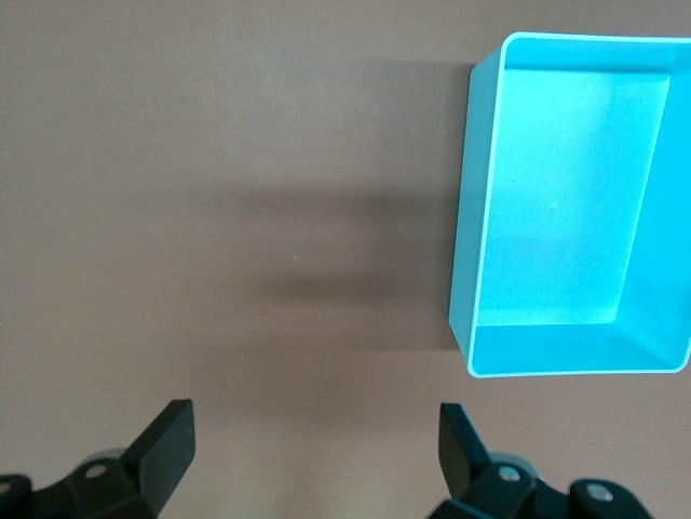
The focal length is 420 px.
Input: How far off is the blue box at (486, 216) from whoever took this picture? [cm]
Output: 38.6 centimeters
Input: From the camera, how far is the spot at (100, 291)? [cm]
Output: 47.7 centimeters
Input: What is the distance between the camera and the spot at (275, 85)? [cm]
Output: 42.8 centimeters
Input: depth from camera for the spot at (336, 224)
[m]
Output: 0.474 meters
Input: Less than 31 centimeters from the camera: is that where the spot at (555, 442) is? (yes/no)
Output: No
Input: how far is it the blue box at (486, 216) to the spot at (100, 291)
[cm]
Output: 42.9 centimeters
